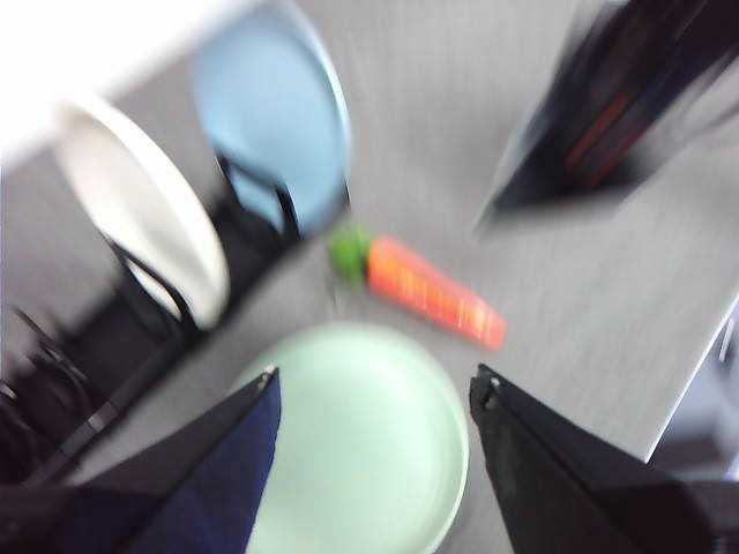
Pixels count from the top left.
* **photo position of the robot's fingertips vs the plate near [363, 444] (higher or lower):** higher
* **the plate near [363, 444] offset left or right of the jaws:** left: 0.5 in
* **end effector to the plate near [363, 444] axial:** 9.5 in
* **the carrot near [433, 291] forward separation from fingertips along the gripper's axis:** 13.2 in
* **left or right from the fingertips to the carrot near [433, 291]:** right
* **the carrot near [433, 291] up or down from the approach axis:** down
